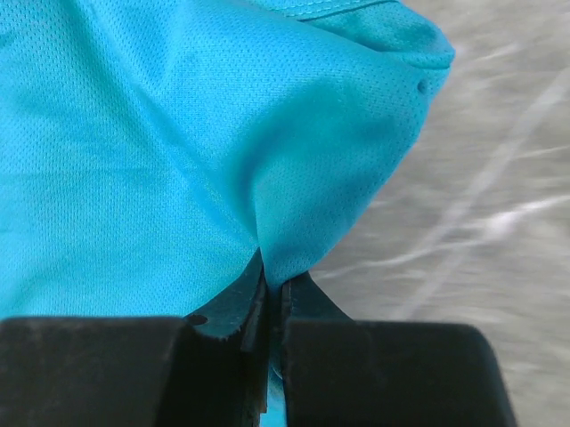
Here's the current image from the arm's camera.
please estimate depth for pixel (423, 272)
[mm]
195 millimeters.

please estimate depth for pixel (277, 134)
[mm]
120 millimeters.

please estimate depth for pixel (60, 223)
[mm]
155 millimeters.

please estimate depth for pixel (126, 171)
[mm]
152 millimeters.

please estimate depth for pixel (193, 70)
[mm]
126 millimeters.

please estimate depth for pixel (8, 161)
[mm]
146 millimeters.

